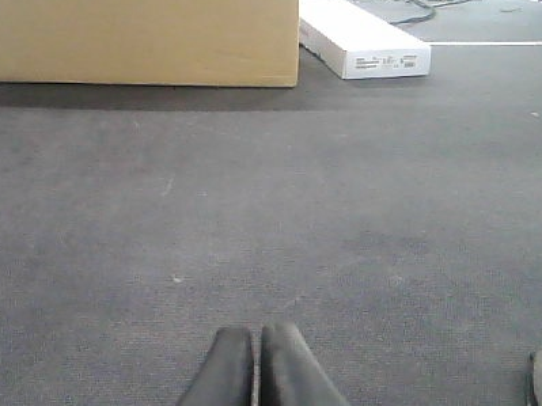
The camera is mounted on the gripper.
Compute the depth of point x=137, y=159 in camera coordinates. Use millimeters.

About 702 mm.

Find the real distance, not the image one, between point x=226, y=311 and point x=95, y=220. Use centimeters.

18.0 cm or so.

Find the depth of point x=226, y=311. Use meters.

0.440 m from the camera.

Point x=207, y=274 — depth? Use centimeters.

I'd say 48.2 cm.

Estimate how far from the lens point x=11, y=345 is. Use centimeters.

It's roughly 40.3 cm from the lens.

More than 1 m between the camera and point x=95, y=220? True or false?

False

